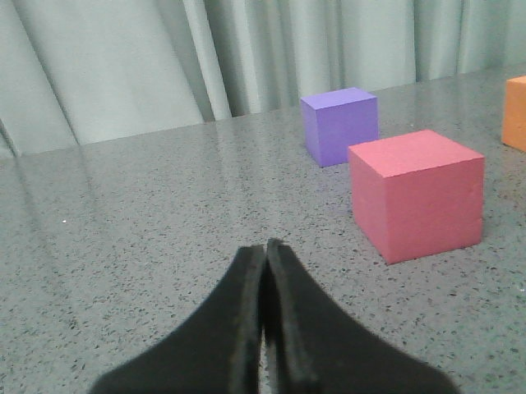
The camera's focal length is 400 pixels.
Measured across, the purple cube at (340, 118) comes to 74mm.
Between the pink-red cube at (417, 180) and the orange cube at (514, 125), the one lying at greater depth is the orange cube.
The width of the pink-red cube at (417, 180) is 84mm.
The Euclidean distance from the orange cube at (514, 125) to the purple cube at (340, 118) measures 151mm.
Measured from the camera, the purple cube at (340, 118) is 381mm away.
